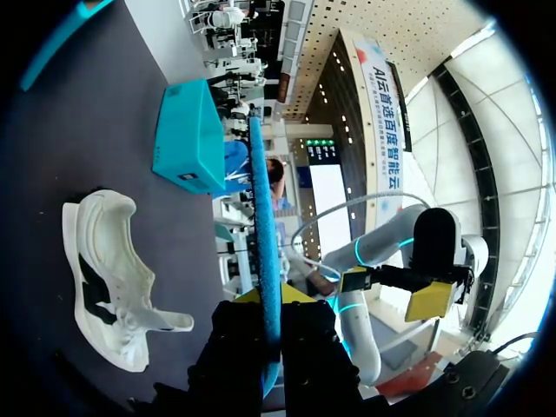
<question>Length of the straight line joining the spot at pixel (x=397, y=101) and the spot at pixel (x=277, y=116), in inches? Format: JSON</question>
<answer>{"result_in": 189.9}</answer>
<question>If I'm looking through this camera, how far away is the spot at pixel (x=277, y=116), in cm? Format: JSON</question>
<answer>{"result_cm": 699.1}</answer>
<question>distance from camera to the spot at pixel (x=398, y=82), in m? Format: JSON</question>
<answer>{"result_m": 3.878}</answer>
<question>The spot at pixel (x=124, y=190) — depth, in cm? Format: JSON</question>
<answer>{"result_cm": 28.0}</answer>
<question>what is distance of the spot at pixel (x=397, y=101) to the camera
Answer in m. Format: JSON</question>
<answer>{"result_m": 4.260}</answer>
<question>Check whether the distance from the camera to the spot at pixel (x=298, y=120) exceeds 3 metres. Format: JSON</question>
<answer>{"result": true}</answer>
